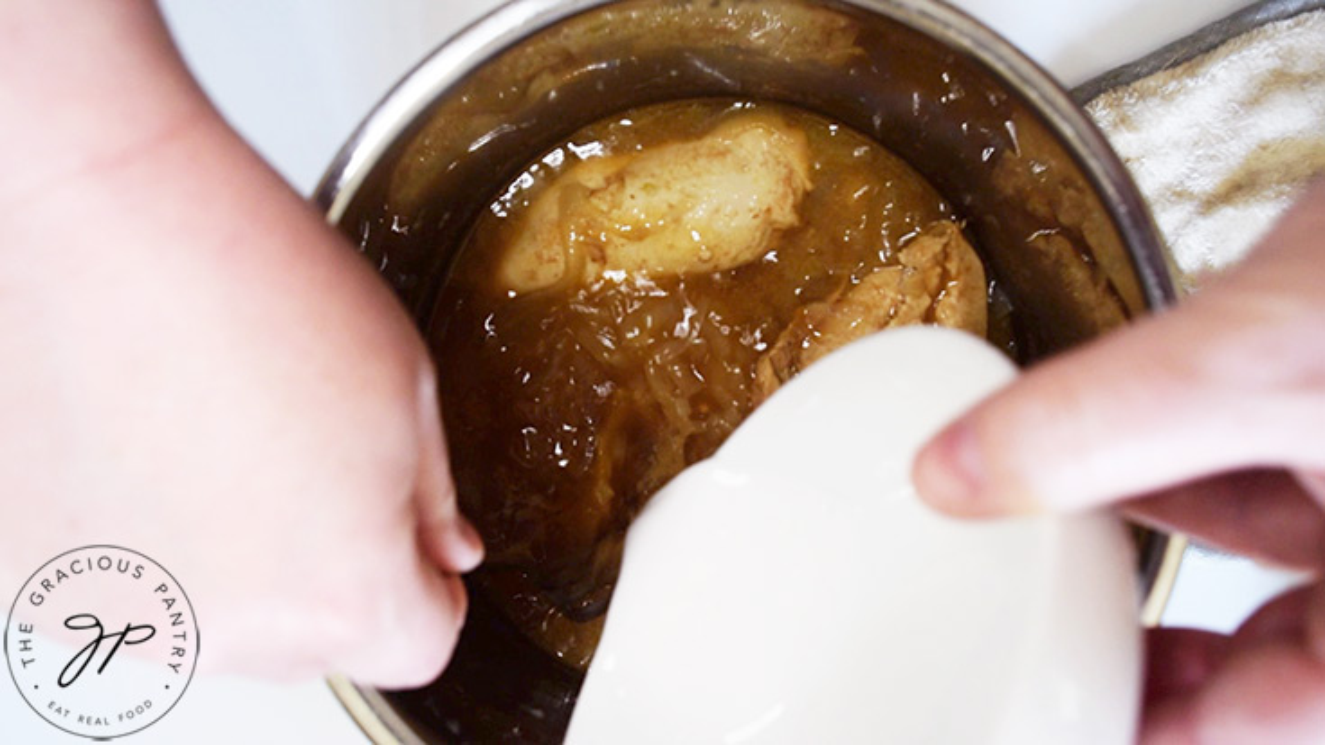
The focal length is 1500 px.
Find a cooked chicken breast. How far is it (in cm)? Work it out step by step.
Position in the image: (664, 208)
Opposite edges: (502, 262), (808, 161)
Span in pixels = sqrt((808 - 502)^2 + (262 - 161)^2) = 322 px
Actual span: about 11.5 cm
Depth = focal length * actual span / span in pixels = 1500 * 11.5 / 322 = 53.6 cm
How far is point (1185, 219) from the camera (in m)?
0.588
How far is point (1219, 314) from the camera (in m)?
0.342
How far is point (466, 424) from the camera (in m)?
0.532
